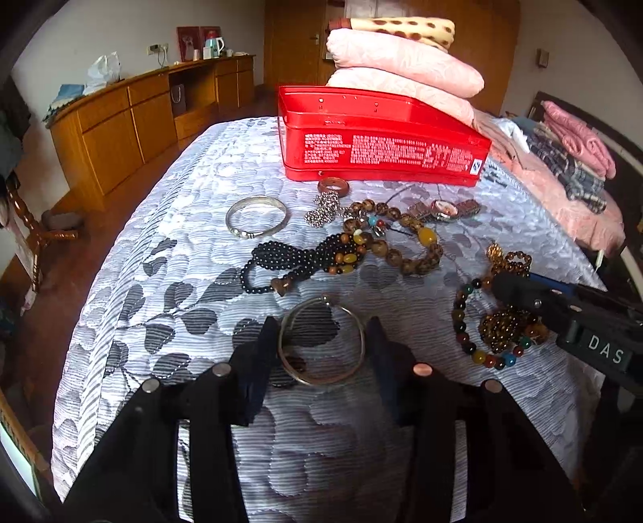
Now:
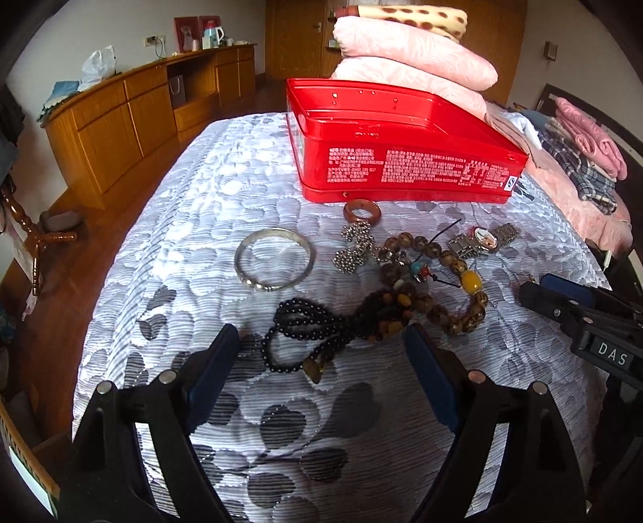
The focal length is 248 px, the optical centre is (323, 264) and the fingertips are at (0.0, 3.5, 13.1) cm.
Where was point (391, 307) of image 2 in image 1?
[348, 245]
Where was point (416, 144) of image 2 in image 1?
[379, 129]
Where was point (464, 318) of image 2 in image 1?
[418, 261]
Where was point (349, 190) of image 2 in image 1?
[323, 169]
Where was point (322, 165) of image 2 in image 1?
[300, 148]
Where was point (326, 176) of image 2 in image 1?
[303, 157]
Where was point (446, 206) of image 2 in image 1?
[412, 185]
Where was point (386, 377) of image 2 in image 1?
[344, 302]
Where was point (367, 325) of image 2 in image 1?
[326, 257]
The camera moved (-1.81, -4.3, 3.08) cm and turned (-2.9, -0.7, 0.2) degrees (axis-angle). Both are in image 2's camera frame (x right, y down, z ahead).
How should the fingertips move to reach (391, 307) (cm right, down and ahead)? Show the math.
Match in image 1: (348, 245)
Lens distortion: small
Corrected for the turn = (348, 245) rotated by (2.9, 0.7, -0.2) degrees = (351, 232)
Shift in y = 232 − 307 = -75 px
Pixels from centre = 232 − 264 = -32 px
Depth = (focal length × move down − pixels from centre × move ahead) / shift = (248 × (-4.3) − (-32) × 3.08) / (-75) = (-1066.4 − (-98.56)) / (-75) = -967.84 / (-75) = 12.9 cm
Right of the camera ≈ 3.7 cm
Down from the camera ≈ 2.3 cm
From the fingertips = (right, down, depth) − fingertips = (3.7, 2.3, 12.9) − (0.0, 3.5, 13.1) = (3.7, -1.2, -0.2) cm
Between the fingers? maybe
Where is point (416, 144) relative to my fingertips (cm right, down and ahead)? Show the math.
Match in image 1: (379, 129)
Lens distortion: too large to triangulate
Depth ≈ 16.4 cm
Right of the camera ≈ 7.1 cm
Down from the camera ≈ -9.2 cm
From the fingertips = (right, down, depth) − fingertips = (7.1, -9.2, 16.4) − (0.0, 3.5, 13.1) = (7.1, -12.7, 3.3) cm
Between the fingers? no
